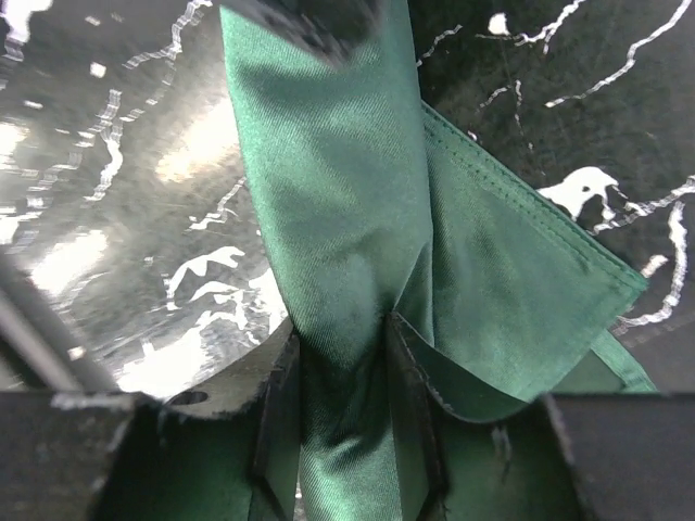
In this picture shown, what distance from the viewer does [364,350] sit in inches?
5.19

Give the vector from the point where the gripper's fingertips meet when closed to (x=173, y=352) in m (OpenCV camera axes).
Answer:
(-0.072, 0.016, 0.025)

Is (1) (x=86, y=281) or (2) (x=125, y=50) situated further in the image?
(1) (x=86, y=281)

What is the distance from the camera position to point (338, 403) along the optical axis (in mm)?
132

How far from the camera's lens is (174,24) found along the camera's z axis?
13.8 cm

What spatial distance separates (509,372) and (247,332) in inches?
3.91

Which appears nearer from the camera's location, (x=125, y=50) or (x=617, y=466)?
(x=617, y=466)

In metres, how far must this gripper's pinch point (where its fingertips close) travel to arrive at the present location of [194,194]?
0.07

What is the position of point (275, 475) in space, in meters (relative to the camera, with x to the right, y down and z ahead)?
(-0.014, 0.038, 0.076)

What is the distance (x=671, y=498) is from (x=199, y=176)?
0.15 meters

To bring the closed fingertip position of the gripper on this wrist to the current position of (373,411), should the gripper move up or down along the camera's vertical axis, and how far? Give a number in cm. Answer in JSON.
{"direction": "down", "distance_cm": 2.8}

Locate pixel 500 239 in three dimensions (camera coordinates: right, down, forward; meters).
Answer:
(0.049, -0.009, 0.140)

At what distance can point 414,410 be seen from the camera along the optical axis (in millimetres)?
78

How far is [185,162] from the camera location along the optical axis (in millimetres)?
151

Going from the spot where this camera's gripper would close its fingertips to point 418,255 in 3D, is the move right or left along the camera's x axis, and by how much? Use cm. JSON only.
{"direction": "right", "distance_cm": 2.3}

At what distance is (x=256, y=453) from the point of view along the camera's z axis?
0.203 ft

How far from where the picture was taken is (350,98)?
114 mm

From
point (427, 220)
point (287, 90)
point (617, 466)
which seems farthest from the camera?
point (427, 220)

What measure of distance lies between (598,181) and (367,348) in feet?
0.29

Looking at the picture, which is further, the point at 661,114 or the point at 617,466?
the point at 661,114

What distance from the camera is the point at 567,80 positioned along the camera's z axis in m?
0.13

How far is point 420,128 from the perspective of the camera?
12.9 centimetres

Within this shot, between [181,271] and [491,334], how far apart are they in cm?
11.7

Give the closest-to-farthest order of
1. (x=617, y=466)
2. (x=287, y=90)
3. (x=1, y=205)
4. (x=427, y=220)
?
1. (x=617, y=466)
2. (x=287, y=90)
3. (x=427, y=220)
4. (x=1, y=205)

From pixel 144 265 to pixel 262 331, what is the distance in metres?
0.05

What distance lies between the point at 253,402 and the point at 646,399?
5.6 cm

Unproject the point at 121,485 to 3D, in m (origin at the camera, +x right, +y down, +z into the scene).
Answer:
(-0.018, 0.017, 0.033)
